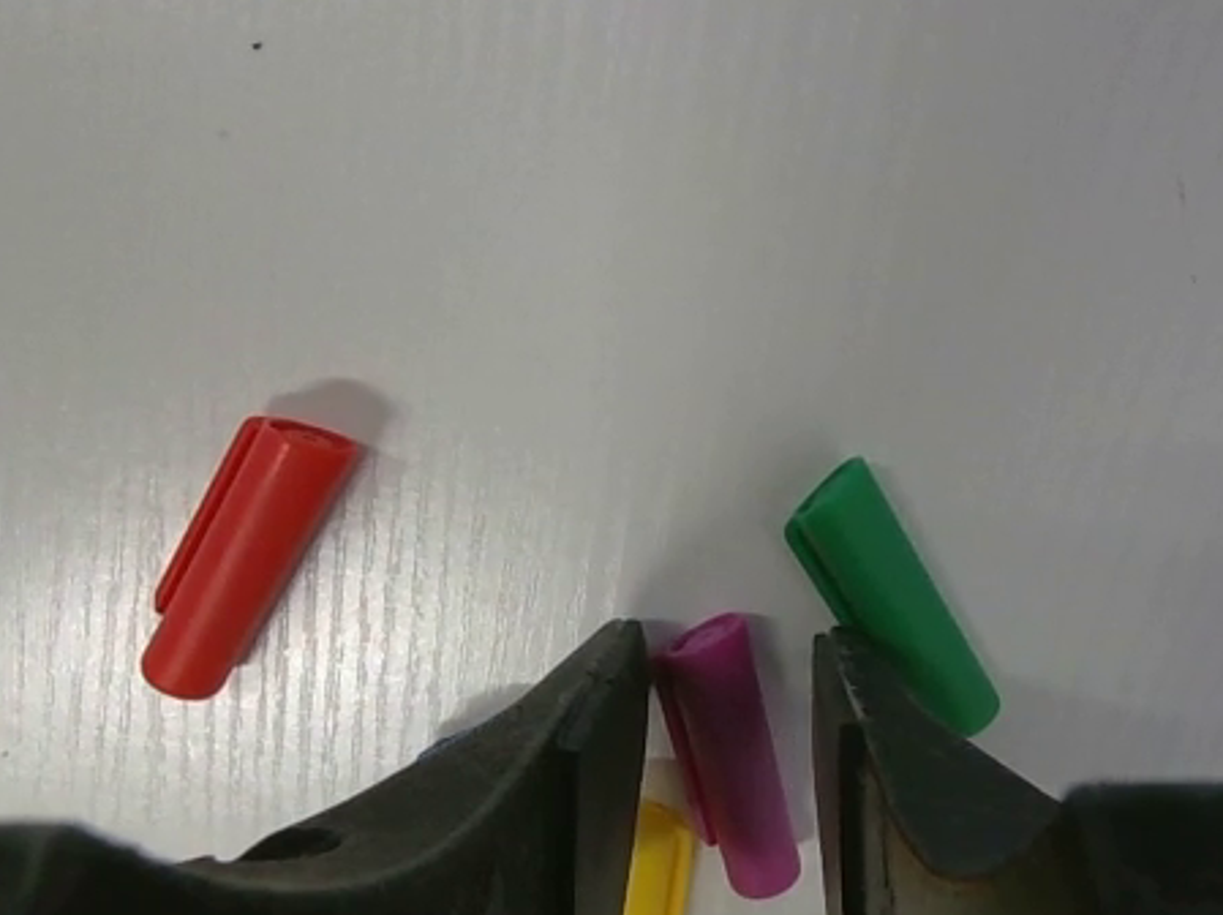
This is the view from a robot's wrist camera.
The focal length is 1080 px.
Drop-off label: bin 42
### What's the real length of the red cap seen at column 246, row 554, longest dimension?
Roughly 0.042 m.

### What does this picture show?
A dark gripper is positioned around a magenta pen cap on a pale surface, with red, green and yellow pieces nearby.

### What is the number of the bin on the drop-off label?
The drop-off label says bin 42.

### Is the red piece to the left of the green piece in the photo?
Yes, the red piece is to the left of the green one.

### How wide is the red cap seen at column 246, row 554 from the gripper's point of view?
Roughly 0.014 m.

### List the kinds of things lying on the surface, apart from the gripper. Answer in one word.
Caps

